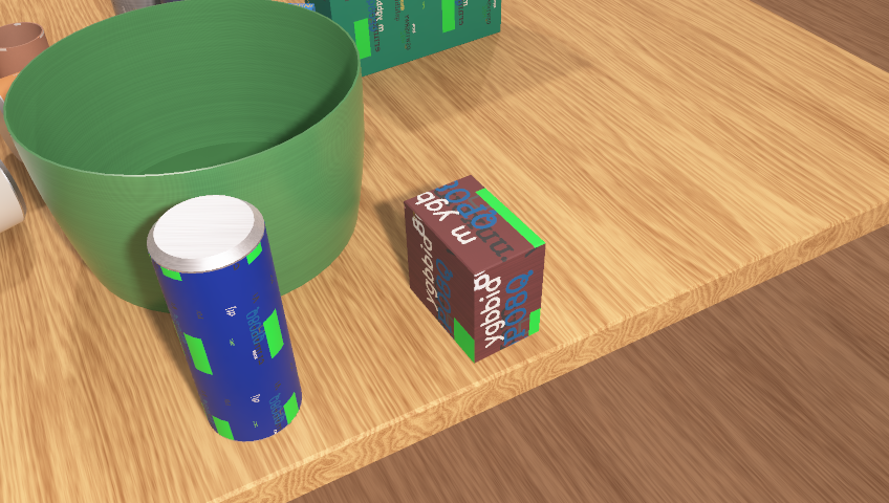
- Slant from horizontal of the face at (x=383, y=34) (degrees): 90
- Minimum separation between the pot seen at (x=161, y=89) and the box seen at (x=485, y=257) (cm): 4.9
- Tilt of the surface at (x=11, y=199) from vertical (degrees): 4
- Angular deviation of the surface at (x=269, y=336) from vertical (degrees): 0
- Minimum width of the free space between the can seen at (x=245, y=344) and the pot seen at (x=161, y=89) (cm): 4.2
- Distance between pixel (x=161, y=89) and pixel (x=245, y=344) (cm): 30.3
